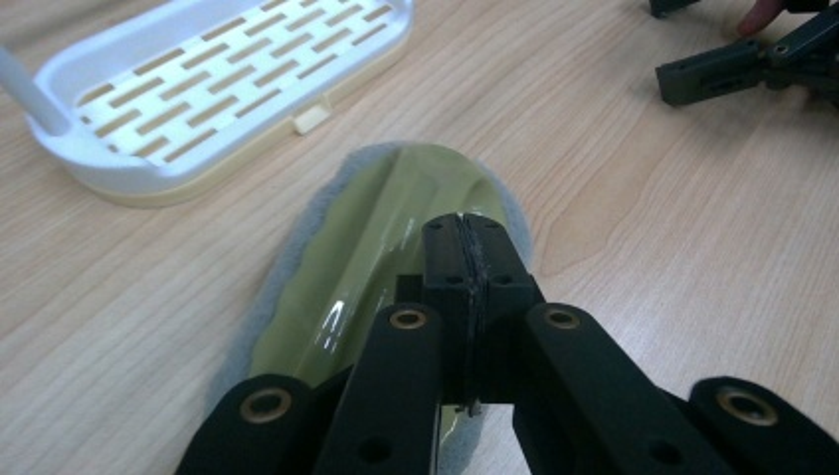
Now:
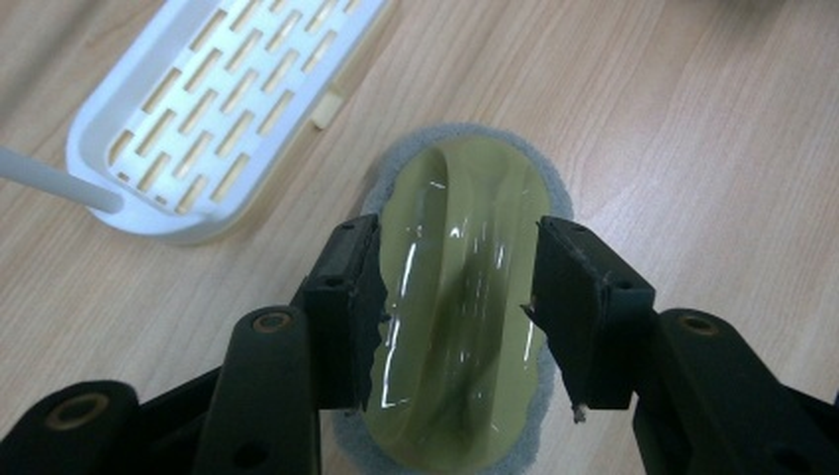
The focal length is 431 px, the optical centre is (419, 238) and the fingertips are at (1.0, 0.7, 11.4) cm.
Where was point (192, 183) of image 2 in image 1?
[152, 141]
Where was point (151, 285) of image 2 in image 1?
[63, 234]
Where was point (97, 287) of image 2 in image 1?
[4, 222]
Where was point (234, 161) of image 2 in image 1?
[202, 133]
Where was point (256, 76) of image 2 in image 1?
[253, 71]
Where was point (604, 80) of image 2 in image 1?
[581, 157]
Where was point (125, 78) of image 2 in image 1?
[127, 34]
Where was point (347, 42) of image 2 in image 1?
[344, 65]
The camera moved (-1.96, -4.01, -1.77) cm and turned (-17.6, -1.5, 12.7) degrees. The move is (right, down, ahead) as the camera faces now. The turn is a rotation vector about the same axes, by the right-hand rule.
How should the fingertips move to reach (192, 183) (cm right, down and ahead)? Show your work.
Same point in image 1: (152, 141)
Lens distortion: small
With the camera's turn undone = (152, 141) rotated by (17.6, 1.5, -12.7) degrees = (110, 60)
Disparity in y = 60 - 183 = -123 px
Pixels from centre = 60 - 238 = -178 px
Depth = (focal length · move down - pixels from centre · move ahead) / disparity = (431 · (-4.01) - (-178) · (-1.77)) / (-123) = (-1728.31 - 315.06) / (-123) = -2043.37 / (-123) = 16.6 cm
Right of the camera = (x - centre x) · depth / focal length = (192 - 419) · 16.6 / 431 = -8.7 cm
Down from the camera = (y - centre y) · depth / focal length = (183 - 238) · 16.6 / 431 = -2.1 cm
From the fingertips = (right, down, depth) - fingertips = (-8.7, -2.1, 16.6) - (1.0, 0.7, 11.4) = (-9.7, -2.8, 5.2) cm
Is that point where the fingertips would close? no
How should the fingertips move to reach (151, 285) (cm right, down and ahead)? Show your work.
Same point in image 1: (63, 234)
Lens distortion: small
With the camera's turn undone = (63, 234) rotated by (17.6, 1.5, -12.7) degrees = (67, 179)
Disparity in y = 179 - 285 = -106 px
Pixels from centre = 179 - 238 = -59 px
Depth = (focal length · move down - pixels from centre · move ahead) / disparity = (431 · (-4.01) - (-59) · (-1.77)) / (-106) = (-1728.31 - 104.43) / (-106) = -1832.74 / (-106) = 17.3 cm
Right of the camera = (x - centre x) · depth / focal length = (151 - 419) · 17.3 / 431 = -10.8 cm
Down from the camera = (y - centre y) · depth / focal length = (285 - 238) · 17.3 / 431 = 1.9 cm
From the fingertips = (right, down, depth) - fingertips = (-10.8, 1.9, 17.3) - (1.0, 0.7, 11.4) = (-11.8, 1.2, 5.9) cm
Is that point where the fingertips would close? no
